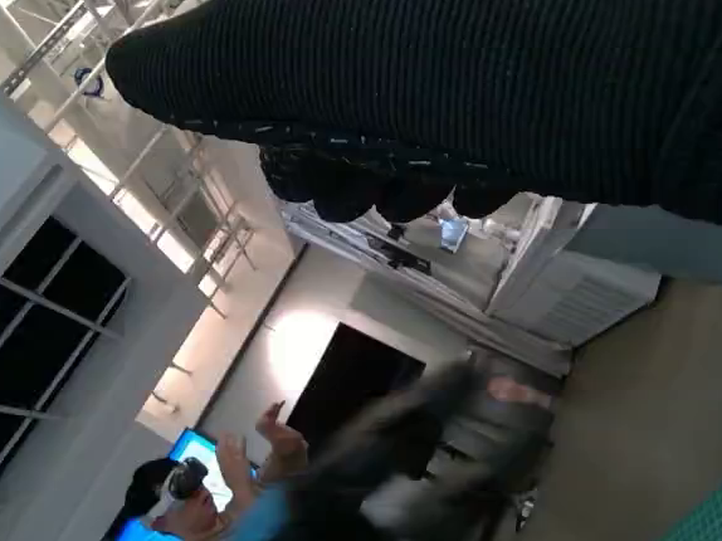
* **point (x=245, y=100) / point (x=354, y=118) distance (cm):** 1.8
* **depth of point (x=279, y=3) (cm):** 7.3
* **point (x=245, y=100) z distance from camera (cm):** 7.7
